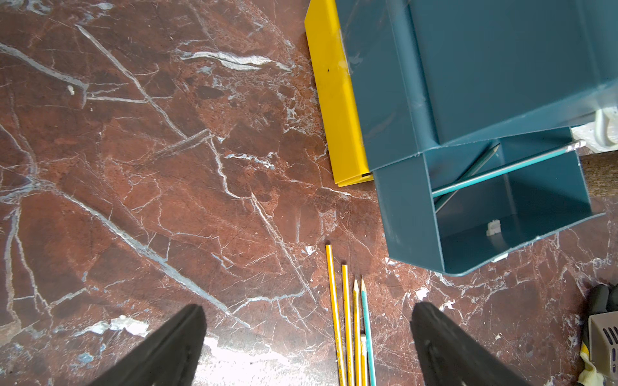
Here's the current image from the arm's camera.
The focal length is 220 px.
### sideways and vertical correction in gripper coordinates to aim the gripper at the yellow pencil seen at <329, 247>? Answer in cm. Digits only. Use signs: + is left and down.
(-2.7, 8.7)

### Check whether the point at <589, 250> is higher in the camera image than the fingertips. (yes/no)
yes

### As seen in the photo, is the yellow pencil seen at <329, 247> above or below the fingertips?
above

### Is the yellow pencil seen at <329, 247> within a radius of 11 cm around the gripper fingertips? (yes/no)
no

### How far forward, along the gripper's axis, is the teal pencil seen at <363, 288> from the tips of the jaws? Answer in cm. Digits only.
12.9

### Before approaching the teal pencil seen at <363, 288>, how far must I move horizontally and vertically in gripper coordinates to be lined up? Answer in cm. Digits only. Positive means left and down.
(-7.1, 13.6)

